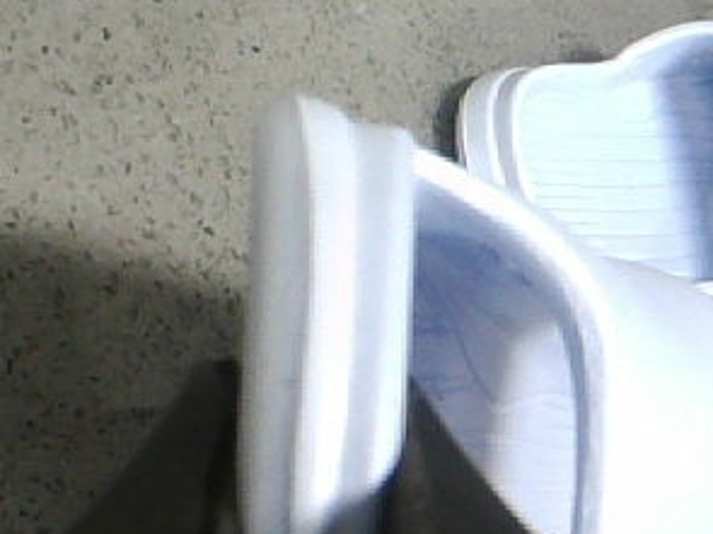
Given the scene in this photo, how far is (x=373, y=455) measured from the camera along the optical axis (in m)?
0.10

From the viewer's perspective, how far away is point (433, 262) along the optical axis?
0.555 ft

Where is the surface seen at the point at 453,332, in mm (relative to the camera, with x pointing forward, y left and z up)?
(176, -14, -10)

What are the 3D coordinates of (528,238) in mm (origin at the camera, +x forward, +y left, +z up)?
(152, -22, 4)

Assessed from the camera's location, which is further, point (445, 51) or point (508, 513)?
point (445, 51)

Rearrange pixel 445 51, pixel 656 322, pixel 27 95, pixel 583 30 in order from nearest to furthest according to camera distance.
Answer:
pixel 656 322 → pixel 27 95 → pixel 445 51 → pixel 583 30

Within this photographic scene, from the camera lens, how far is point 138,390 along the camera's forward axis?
0.24 metres

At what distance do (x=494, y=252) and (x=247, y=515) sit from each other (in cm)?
6.8

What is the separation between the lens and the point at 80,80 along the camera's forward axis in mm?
250

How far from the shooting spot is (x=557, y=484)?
173mm

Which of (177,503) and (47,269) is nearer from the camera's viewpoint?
(177,503)

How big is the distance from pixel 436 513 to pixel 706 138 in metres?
0.38

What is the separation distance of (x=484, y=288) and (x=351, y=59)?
173mm

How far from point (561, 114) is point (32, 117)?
197 mm

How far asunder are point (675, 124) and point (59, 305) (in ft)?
0.92

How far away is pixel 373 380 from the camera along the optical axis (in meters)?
0.10

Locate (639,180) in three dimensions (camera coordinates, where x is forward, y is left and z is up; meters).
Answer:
(0.419, -0.099, 0.031)

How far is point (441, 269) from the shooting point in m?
0.17

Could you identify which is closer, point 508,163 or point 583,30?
point 508,163

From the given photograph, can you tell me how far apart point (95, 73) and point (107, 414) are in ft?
0.25

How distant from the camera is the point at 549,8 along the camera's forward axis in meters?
0.44

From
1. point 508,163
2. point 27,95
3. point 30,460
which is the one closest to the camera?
point 30,460

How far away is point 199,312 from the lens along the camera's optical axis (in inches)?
10.07
